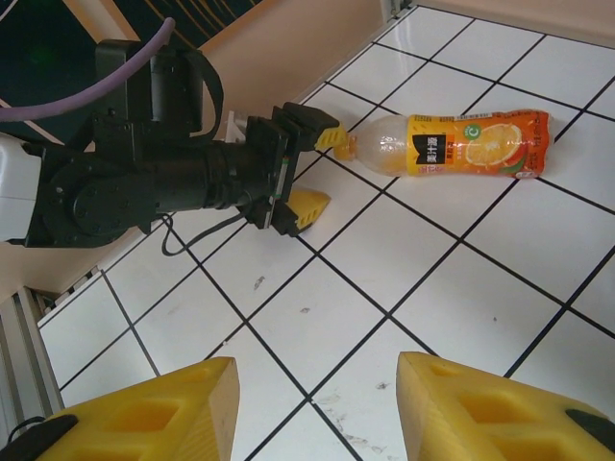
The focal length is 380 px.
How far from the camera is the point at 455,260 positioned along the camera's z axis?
350 millimetres

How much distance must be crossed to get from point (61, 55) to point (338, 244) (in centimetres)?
36.0

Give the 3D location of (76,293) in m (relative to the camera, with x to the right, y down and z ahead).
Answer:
(-0.291, 0.074, 0.475)

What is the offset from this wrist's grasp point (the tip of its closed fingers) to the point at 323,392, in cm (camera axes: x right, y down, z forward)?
(1.2, 10.0, 23.0)

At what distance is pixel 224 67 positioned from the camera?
1.708 feet

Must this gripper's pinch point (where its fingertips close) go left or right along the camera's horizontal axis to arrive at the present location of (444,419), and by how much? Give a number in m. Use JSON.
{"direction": "right", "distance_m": 0.021}

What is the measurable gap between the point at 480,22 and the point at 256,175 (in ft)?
1.375

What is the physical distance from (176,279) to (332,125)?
0.814 ft

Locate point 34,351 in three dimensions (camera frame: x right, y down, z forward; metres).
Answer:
(-0.321, 0.138, 0.442)

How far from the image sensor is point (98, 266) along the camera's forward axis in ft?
1.679

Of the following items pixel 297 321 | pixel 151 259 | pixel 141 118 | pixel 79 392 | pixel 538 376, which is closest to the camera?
pixel 141 118

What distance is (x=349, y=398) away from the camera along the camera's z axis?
0.314m

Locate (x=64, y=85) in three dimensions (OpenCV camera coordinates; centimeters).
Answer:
(-27.2, -16.6, 42.1)

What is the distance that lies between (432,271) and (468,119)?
14.8 cm

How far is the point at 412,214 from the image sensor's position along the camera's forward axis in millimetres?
389

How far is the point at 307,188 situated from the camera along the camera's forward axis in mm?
451

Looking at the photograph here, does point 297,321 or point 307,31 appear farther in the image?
point 307,31

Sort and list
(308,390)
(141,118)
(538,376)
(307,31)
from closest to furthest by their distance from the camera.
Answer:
(141,118) → (538,376) → (308,390) → (307,31)

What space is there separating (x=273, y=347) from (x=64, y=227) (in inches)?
8.22

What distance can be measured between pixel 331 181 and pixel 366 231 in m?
0.085

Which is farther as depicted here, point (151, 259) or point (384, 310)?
point (151, 259)

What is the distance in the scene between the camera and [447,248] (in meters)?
0.358

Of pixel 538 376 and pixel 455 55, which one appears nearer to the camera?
pixel 538 376

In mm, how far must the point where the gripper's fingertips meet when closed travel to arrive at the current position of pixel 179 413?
38

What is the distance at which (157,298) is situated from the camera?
0.432 metres

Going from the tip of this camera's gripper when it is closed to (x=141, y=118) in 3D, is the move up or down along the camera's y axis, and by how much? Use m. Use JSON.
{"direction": "up", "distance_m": 0.112}

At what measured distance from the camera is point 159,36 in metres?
0.247
